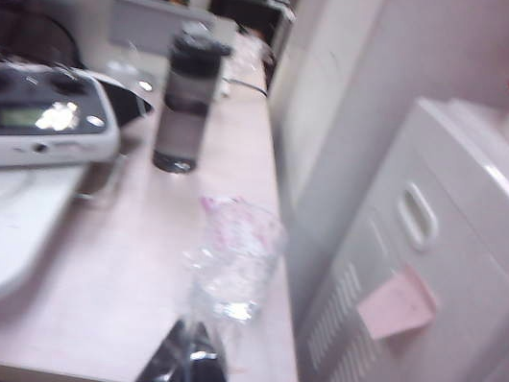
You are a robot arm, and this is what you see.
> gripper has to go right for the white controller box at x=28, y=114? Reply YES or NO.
NO
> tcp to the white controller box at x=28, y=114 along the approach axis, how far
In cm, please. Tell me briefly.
Around 35.8 cm forward.
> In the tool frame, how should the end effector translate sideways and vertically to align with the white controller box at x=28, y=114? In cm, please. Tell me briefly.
Move the gripper 20.4 cm left and 10.1 cm down.
